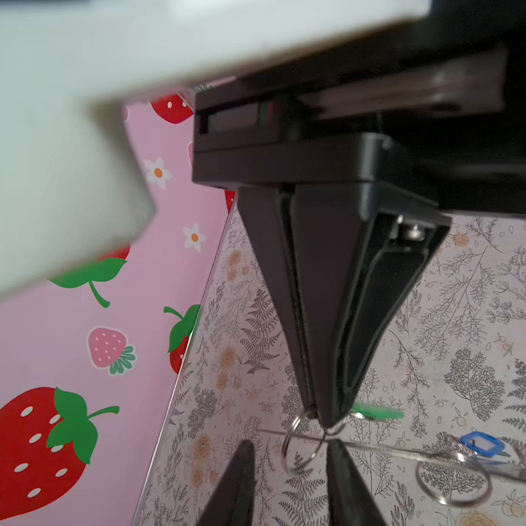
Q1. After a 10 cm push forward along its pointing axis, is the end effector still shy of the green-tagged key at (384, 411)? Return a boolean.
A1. True

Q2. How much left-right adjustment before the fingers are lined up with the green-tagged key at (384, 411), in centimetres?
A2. 11.9 cm to the right

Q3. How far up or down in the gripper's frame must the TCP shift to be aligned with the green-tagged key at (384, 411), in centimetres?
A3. 21.8 cm down

